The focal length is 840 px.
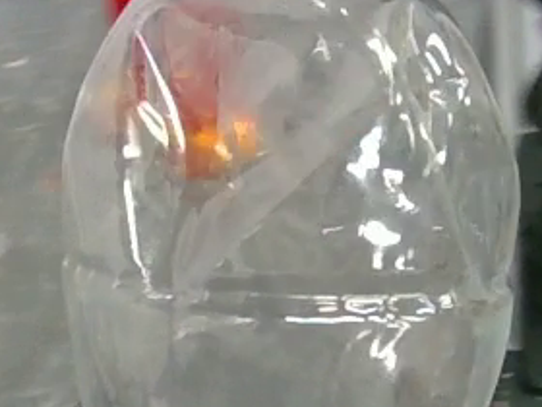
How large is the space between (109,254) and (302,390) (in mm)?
25

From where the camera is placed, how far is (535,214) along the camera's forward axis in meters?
0.47

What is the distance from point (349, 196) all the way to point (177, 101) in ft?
0.07

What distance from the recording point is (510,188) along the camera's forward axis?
0.10 m

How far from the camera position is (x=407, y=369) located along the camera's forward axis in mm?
87

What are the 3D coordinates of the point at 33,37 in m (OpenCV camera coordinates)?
(-0.171, -0.118, 0.621)

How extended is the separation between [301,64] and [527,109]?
1.133ft

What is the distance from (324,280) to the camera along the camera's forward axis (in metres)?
0.09

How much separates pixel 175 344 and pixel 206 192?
0.052ft

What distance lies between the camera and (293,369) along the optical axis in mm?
85

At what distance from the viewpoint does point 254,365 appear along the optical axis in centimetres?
8.5

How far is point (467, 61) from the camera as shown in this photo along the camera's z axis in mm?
97

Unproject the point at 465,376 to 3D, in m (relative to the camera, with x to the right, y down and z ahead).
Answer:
(0.022, 0.019, 0.092)

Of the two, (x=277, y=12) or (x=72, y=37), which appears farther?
(x=72, y=37)

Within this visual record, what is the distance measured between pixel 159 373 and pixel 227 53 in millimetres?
34

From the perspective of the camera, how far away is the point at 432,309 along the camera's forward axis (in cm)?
8.8

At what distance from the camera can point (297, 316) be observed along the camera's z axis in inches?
3.33

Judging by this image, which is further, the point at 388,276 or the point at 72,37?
the point at 72,37

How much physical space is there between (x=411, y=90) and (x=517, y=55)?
55.9 cm

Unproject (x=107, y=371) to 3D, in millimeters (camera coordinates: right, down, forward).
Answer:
(-18, 18, 90)
